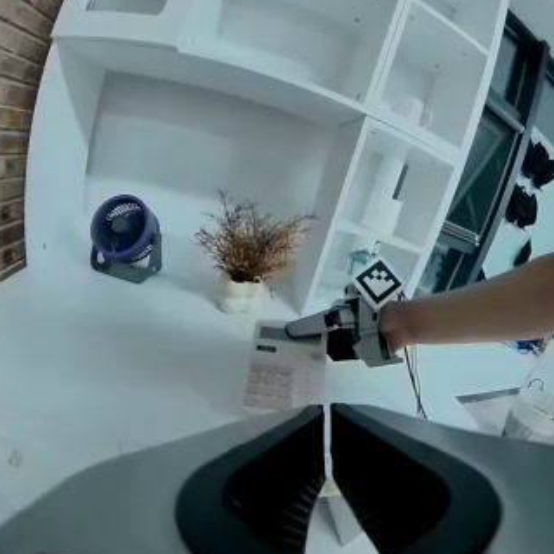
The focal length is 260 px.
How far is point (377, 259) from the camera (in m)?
0.394
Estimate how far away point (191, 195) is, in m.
0.720
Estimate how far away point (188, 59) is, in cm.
40.2
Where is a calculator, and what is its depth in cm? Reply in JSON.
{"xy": [285, 369], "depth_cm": 37.6}
